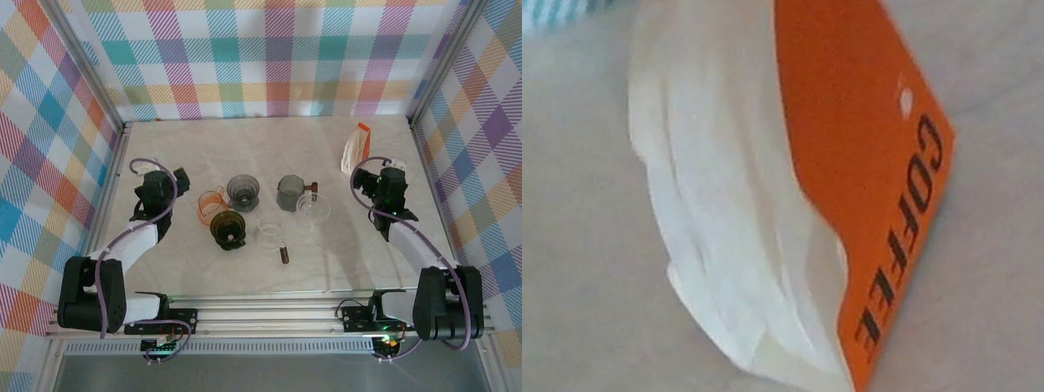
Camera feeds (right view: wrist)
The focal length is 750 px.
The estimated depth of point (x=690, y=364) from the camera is 30 cm.
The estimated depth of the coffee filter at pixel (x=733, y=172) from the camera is 24 cm.
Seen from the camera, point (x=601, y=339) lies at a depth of 32 cm.
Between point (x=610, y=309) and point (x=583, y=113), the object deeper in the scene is point (x=583, y=113).
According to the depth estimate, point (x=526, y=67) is 47 cm from the camera.
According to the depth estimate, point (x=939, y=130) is 30 cm from the camera.
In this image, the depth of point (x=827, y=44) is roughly 23 cm.
